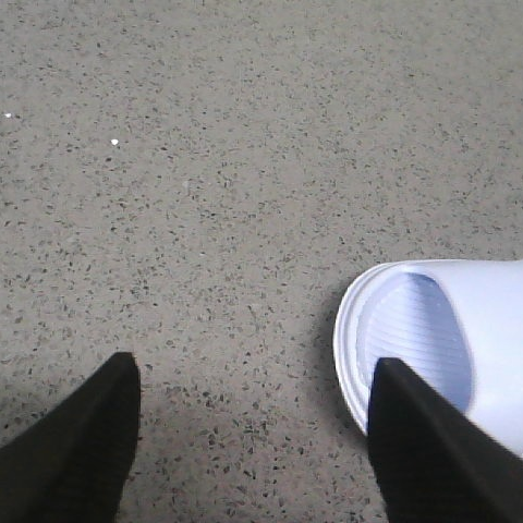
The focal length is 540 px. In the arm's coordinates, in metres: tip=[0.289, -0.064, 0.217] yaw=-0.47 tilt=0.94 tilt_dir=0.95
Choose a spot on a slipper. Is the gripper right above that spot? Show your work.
Slipper: pixel (505, 337)
Where the gripper would land: (191, 473)
Gap right in the image ≈ 0.113 m
Gap up in the image ≈ 0.049 m
Image right, in the arm's axes = (cos(yaw), sin(yaw)) = (cos(-0.47), sin(-0.47)) = (0.892, -0.453)
Image up, in the arm's axes = (-sin(yaw), cos(yaw)) = (0.453, 0.892)
Move = gap right · image right + gap up · image up = 0.113 · (0.892, -0.453) + 0.049 · (0.453, 0.892) = (0.123, -0.007) m
Target = tip + move = (0.289, -0.064) + (0.123, -0.007) = (0.412, -0.071) m
Distance to move = √(0.123² + (-0.007)²) = 0.123 m
Lined up (within 0.02 m)? 0.123 ≥ 0.02, so no
